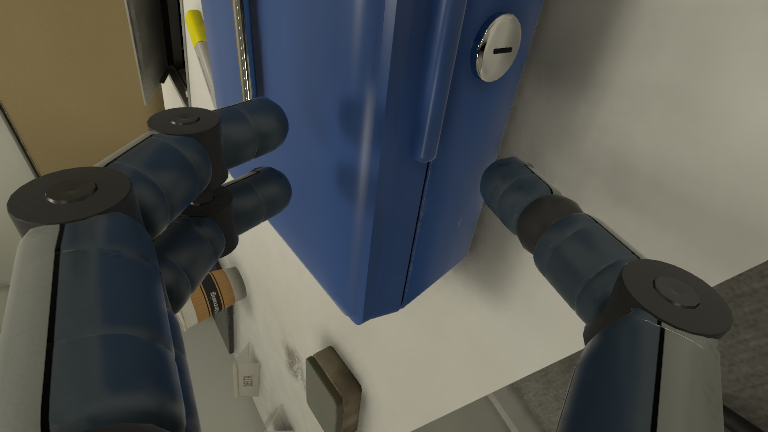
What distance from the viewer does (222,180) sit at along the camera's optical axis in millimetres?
103

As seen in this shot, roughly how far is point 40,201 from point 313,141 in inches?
3.79

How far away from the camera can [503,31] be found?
5.06 inches

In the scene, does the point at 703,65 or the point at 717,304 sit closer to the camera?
the point at 717,304

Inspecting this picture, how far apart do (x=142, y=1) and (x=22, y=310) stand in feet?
2.139

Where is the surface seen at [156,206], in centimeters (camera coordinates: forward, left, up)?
(7.7, 4.4, 0.2)

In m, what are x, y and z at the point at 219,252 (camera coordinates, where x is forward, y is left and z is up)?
(0.106, 0.044, -0.010)

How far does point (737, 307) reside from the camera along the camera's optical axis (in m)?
0.768

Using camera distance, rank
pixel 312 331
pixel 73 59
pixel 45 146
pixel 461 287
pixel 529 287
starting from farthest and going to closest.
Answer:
pixel 45 146 → pixel 73 59 → pixel 312 331 → pixel 461 287 → pixel 529 287

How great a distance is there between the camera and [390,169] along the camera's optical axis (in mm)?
138

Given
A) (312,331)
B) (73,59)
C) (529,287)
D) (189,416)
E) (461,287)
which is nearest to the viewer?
(189,416)

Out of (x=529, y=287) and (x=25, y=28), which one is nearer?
(x=529, y=287)

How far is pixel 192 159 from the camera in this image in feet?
0.290

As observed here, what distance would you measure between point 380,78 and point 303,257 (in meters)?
0.109

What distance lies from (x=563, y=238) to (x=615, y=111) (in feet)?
0.241

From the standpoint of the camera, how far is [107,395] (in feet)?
0.136

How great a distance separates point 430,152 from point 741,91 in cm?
9.0

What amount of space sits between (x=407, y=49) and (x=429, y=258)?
0.100 m

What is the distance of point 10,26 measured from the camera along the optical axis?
611 millimetres

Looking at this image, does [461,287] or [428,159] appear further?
[461,287]

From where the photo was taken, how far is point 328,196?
0.156 m

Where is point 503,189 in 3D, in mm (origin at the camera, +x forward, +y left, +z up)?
(116, -35, 8)

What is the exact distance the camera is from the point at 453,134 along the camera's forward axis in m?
0.147
